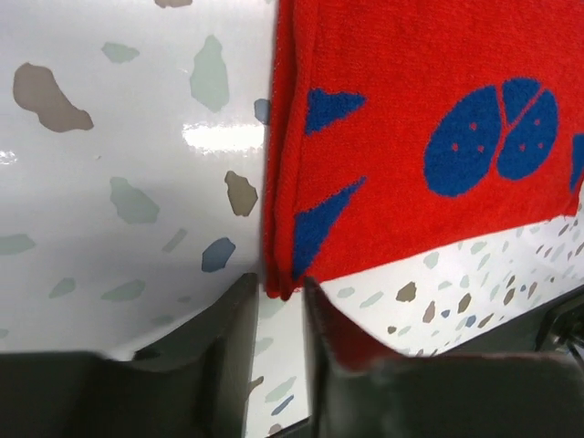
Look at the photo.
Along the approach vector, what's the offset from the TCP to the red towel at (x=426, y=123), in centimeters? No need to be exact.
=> 5
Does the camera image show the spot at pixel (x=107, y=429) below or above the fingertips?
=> below
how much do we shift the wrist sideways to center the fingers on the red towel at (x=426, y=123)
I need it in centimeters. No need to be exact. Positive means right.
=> +6
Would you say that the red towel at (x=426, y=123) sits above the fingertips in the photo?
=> yes
